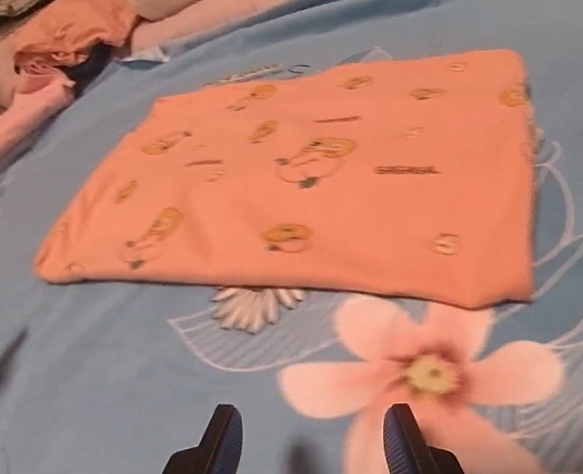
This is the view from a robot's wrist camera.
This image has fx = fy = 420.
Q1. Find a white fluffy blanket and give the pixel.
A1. can't see any white fluffy blanket

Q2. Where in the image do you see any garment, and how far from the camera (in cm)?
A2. 317,182, 24.1 cm

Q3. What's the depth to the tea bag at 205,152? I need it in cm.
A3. not in view

